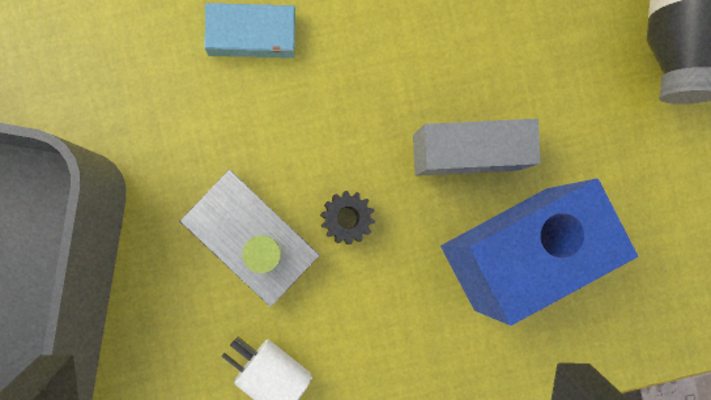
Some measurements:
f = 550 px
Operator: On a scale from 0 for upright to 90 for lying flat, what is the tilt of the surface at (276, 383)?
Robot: 89°
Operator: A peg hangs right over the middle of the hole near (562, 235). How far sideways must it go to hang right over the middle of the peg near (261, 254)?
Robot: 16.0cm
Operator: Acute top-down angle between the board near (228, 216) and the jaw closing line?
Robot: 43°
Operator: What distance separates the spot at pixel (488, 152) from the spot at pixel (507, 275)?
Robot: 7.4cm
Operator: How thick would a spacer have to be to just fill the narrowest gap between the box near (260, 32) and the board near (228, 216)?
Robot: 7.1cm
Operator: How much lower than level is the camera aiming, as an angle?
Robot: 83°
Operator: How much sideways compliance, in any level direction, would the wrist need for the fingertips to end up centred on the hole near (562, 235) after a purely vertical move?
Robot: 13.9cm
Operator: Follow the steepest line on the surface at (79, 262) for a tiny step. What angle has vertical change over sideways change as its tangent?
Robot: 90°
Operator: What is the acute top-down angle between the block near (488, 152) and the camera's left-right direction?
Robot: 3°
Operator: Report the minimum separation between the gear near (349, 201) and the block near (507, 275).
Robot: 4.6cm
